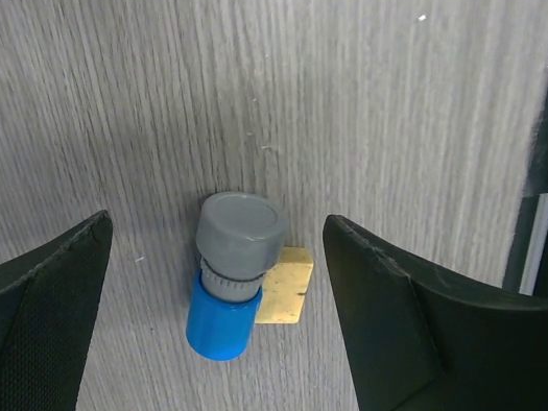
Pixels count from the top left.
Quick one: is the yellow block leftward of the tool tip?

no

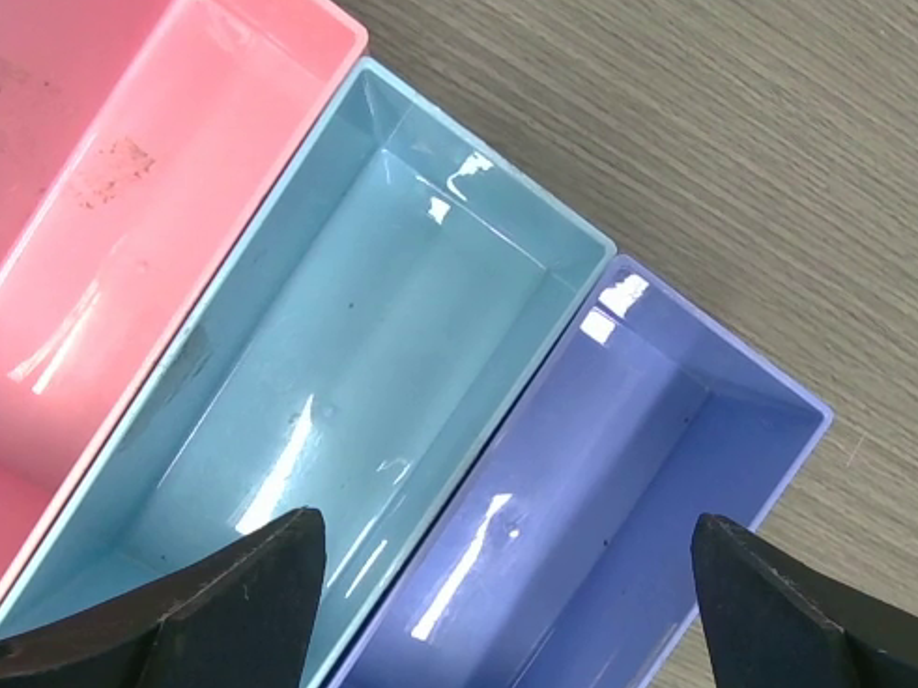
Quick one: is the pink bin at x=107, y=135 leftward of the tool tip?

yes

